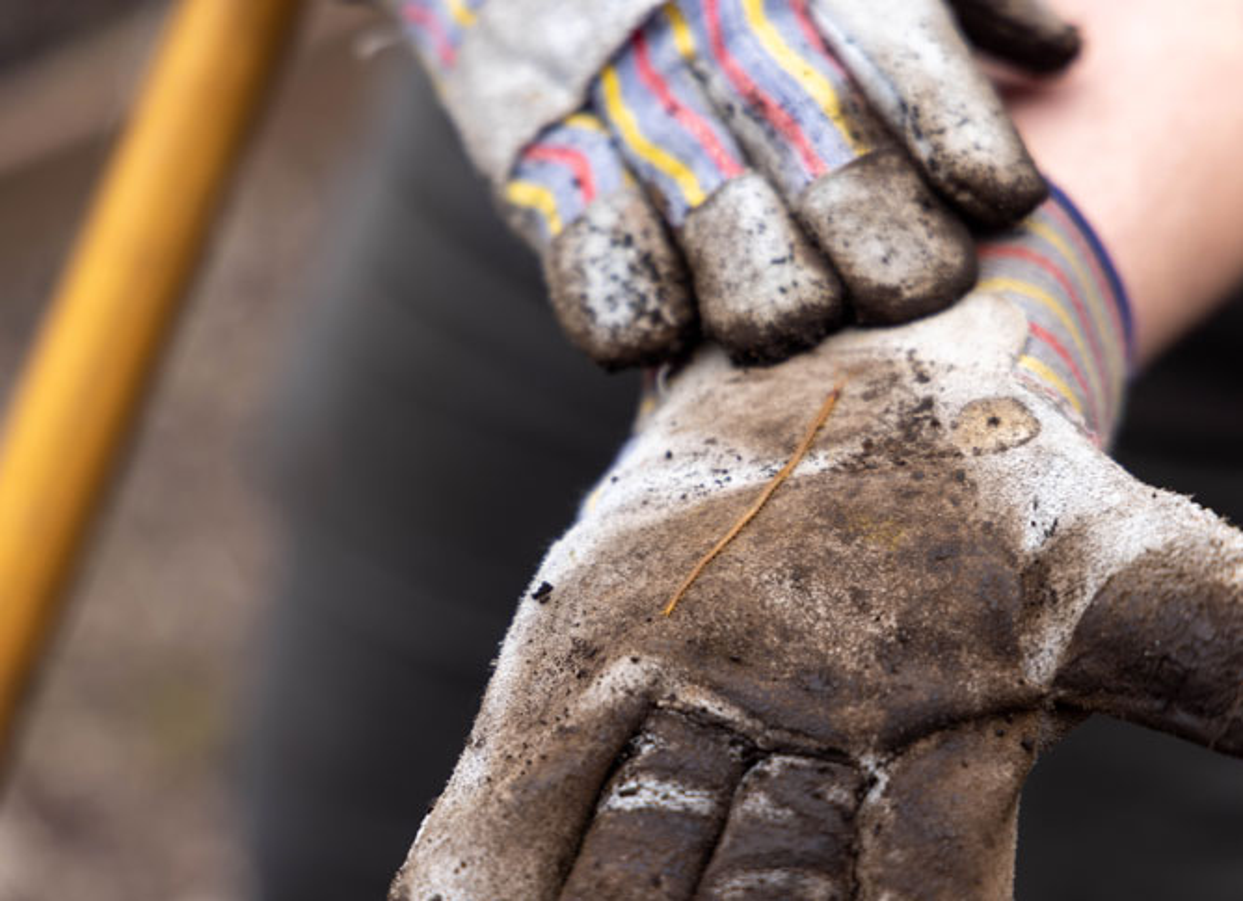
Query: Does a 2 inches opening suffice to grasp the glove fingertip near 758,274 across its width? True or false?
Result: True
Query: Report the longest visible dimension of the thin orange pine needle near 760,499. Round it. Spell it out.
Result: Two inches
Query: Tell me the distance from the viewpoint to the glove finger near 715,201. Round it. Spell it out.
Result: Sixteen inches
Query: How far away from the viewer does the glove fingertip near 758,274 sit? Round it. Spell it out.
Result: Sixteen inches
